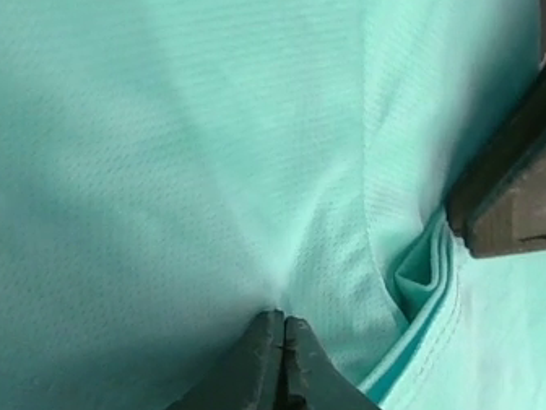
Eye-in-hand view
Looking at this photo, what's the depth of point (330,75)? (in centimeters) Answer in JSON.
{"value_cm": 14.5}
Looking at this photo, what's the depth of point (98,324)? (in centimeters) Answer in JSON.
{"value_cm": 11.8}
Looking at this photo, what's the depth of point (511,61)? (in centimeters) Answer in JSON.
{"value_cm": 19.4}
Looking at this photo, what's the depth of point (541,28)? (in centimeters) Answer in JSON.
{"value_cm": 21.7}
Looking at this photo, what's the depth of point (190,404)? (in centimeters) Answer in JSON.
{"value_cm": 9.1}
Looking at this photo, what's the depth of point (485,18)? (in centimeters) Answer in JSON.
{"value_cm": 18.2}
